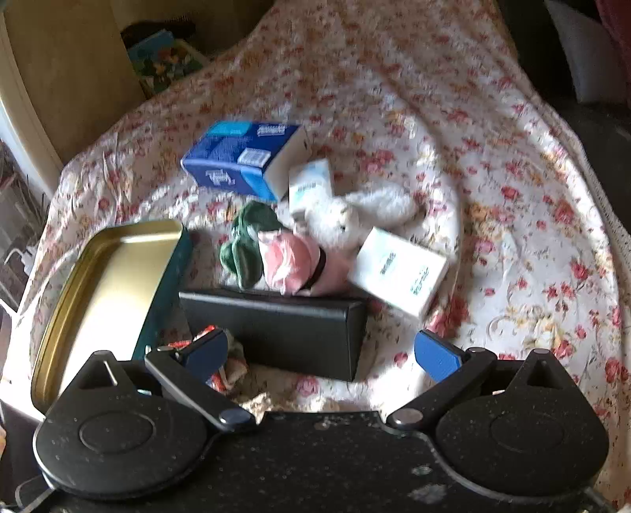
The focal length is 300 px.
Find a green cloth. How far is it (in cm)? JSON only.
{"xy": [249, 241], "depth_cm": 25.5}
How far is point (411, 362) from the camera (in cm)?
20.6
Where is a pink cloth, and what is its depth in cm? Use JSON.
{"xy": [292, 261], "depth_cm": 22.2}
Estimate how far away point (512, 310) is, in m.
0.208
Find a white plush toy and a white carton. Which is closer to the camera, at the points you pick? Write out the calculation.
White plush toy: at (355, 213), depth: about 26.5 cm
White carton: at (398, 272), depth: about 23.0 cm
Depths: 23.0 < 26.5
Closer to the camera: white carton
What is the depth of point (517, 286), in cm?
21.8
